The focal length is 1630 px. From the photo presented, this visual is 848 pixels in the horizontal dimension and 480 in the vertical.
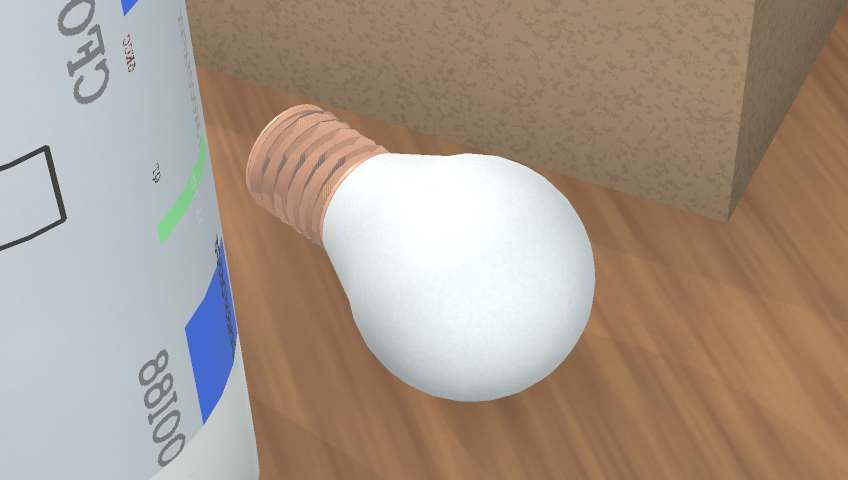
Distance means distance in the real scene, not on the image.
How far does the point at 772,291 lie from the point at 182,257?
152 mm

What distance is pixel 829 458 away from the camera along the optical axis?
12.78 inches

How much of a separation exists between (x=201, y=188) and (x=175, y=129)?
0.018 m

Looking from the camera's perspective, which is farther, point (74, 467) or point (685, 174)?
point (685, 174)

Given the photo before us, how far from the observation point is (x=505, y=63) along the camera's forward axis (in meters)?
0.376

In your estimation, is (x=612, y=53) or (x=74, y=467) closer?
(x=74, y=467)

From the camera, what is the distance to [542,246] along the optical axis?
0.310 m

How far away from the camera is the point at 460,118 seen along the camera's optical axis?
0.394 metres

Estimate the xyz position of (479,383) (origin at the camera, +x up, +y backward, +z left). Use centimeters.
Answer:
(-2.8, -31.5, -1.1)

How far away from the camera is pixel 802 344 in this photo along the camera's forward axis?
0.347m

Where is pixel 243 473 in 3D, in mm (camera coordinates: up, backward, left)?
(-44, -310, 34)

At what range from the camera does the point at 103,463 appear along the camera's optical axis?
0.265m

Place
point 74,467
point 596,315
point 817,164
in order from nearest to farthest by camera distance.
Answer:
point 74,467 < point 596,315 < point 817,164

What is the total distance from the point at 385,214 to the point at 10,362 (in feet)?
0.312

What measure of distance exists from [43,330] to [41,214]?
0.021 m

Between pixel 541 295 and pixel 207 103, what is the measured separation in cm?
13.9

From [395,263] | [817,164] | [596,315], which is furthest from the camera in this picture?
[817,164]

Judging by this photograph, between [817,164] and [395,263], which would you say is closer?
[395,263]

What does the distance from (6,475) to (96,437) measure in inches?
0.59

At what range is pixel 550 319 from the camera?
1.021 ft

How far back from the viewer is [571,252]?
314 mm

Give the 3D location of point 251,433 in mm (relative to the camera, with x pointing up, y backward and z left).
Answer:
(-38, -317, 33)

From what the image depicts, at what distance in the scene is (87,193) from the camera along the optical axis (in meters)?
0.233
